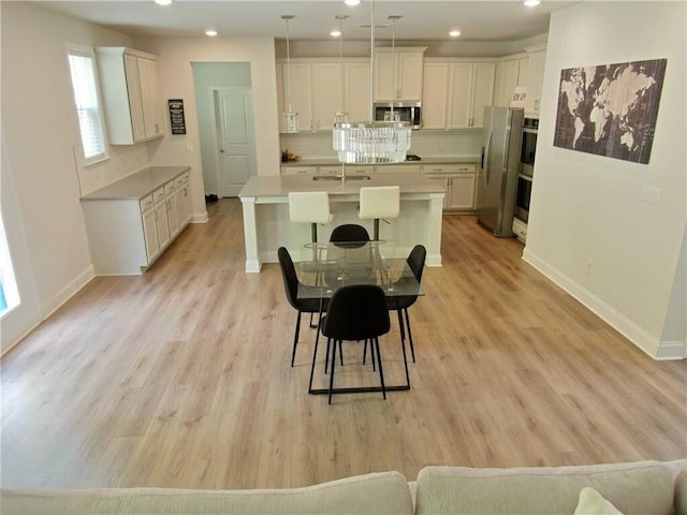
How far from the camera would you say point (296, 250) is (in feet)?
18.1

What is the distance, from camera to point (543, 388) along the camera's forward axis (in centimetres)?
310

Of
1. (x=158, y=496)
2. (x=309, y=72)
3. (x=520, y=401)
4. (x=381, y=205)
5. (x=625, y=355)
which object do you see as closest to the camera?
(x=158, y=496)

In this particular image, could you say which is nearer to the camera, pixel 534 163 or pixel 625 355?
pixel 625 355

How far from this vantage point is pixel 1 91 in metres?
3.69

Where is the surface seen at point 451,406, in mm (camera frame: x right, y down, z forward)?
(676, 931, 2928)

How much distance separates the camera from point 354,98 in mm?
7281

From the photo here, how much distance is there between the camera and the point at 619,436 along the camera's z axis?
104 inches

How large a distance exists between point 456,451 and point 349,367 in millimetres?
1042

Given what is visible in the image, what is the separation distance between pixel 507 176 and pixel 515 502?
216 inches

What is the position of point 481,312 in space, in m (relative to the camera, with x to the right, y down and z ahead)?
(1.24, 0.50, 4.20)

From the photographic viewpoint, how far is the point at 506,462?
2.47m

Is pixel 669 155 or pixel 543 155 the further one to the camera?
pixel 543 155

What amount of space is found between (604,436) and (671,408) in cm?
60

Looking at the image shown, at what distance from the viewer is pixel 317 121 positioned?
24.1 feet

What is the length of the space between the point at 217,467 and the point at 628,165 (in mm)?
3640

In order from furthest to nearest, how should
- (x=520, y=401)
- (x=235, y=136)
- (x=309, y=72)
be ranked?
(x=235, y=136)
(x=309, y=72)
(x=520, y=401)

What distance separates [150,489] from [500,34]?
691 cm

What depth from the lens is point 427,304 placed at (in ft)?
14.4

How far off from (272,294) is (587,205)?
309cm

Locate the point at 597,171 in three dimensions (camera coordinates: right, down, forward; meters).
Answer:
(2.23, -0.76, 4.10)

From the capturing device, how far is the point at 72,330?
3.92m

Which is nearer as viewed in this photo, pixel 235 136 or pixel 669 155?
pixel 669 155
